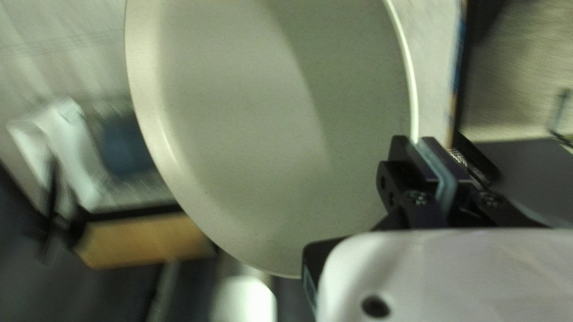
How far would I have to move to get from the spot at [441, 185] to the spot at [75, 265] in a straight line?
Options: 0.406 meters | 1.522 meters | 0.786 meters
0.786 meters
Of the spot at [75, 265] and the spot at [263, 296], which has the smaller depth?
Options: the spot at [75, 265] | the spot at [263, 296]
the spot at [263, 296]
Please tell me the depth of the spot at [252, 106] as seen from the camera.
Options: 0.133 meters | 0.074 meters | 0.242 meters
0.242 meters
